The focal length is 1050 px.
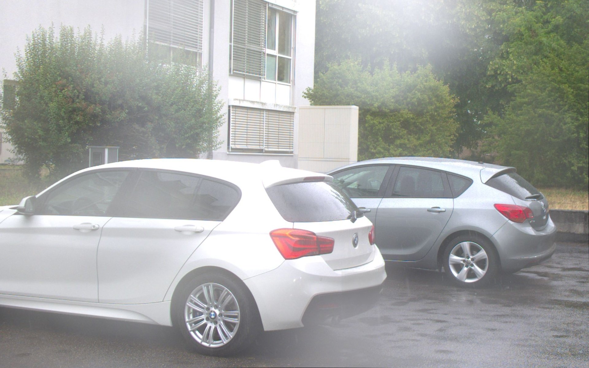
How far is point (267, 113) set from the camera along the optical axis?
30.2 metres

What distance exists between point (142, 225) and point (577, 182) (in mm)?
19159

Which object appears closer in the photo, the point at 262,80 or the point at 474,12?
the point at 262,80

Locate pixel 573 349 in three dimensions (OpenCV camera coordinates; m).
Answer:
(2.30, 1.38, 8.62)

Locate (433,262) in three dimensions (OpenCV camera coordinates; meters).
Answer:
(1.65, 0.95, 12.34)

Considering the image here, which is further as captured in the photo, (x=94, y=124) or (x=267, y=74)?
(x=267, y=74)

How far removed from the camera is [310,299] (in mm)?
7529

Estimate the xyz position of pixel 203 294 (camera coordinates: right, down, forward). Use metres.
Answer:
(-0.66, 0.84, 7.82)

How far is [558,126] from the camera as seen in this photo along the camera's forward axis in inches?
1001

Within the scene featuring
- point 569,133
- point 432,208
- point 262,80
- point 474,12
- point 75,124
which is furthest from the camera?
point 474,12

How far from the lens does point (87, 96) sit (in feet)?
50.3

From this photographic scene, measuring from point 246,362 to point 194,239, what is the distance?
97cm

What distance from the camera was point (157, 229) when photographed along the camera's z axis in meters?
7.98

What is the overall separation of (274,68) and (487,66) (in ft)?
51.3

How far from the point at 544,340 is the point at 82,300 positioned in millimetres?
3868

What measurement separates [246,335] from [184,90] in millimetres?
9159

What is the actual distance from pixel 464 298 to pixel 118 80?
6.41 m

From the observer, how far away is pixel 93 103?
50.4 feet

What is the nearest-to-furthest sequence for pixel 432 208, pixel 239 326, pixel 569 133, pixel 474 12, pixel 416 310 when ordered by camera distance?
pixel 239 326 < pixel 416 310 < pixel 432 208 < pixel 569 133 < pixel 474 12

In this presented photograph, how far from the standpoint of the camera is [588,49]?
25.2 m

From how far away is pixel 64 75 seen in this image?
1554 cm

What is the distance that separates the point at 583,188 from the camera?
83.4 feet
